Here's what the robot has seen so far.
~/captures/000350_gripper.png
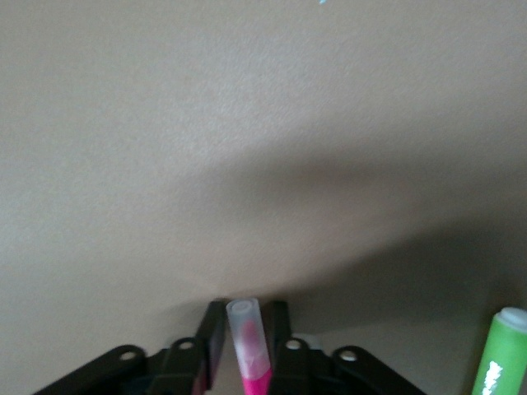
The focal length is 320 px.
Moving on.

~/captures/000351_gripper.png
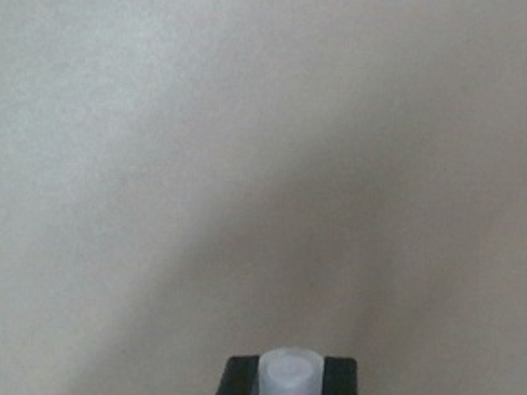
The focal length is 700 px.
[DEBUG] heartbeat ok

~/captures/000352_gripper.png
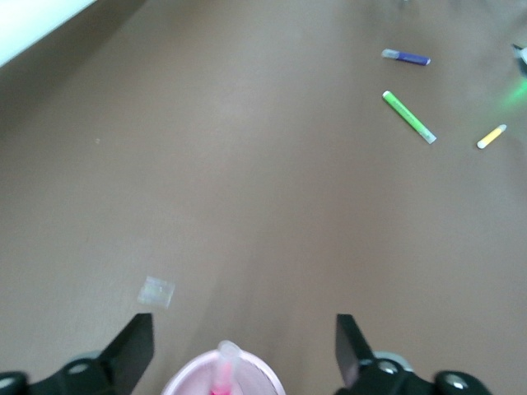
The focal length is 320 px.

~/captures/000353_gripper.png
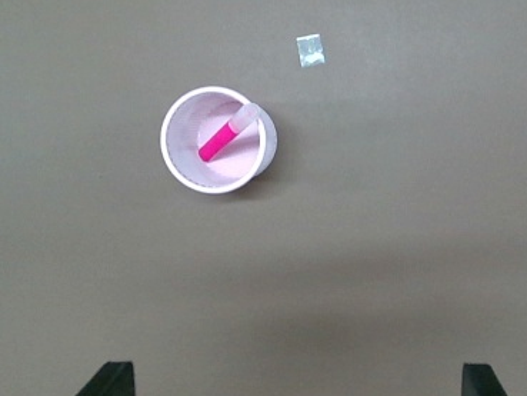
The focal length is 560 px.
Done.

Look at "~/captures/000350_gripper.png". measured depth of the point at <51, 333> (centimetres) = 16.9
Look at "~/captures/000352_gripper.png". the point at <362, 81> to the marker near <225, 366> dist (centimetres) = 52.1
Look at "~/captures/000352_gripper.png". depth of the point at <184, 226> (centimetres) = 34.7
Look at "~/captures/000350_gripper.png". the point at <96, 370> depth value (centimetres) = 10.2
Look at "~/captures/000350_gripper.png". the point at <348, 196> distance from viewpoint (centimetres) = 13.9
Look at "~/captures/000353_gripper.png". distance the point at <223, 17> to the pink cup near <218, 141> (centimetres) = 12.5
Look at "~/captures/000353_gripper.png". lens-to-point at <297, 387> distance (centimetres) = 59.6
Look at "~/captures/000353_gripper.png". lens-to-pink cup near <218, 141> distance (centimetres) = 54.3
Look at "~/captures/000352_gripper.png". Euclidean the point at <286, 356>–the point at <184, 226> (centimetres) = 17.0
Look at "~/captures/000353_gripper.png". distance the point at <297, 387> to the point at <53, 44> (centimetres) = 43.4
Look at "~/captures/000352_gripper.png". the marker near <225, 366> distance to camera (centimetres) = 26.1
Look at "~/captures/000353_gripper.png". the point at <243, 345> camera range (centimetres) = 59.8
